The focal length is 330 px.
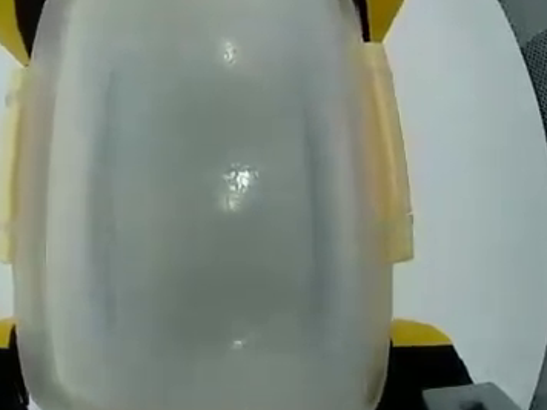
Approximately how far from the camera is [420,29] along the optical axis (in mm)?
170

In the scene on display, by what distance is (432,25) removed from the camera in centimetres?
17.1

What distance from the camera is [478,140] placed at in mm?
167

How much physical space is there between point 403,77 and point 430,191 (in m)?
0.065

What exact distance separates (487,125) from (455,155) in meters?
0.038

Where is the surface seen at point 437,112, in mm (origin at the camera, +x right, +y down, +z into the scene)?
(96, -49, 165)

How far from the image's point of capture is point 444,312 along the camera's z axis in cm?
15.7

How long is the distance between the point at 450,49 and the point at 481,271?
0.444 ft

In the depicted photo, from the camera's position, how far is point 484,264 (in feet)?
0.529

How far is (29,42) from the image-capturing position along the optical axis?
0.260 feet

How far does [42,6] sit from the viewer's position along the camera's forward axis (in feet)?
0.242

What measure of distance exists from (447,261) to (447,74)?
10.9 centimetres

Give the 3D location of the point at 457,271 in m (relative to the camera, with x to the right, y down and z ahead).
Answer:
(0.104, 0.039, 0.159)

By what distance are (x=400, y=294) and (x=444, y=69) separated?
0.434 ft

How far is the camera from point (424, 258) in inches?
6.22

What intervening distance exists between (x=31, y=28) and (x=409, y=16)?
20.6 centimetres

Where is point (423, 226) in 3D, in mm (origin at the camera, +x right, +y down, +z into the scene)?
(80, 13, 159)

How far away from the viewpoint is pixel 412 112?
0.164 metres
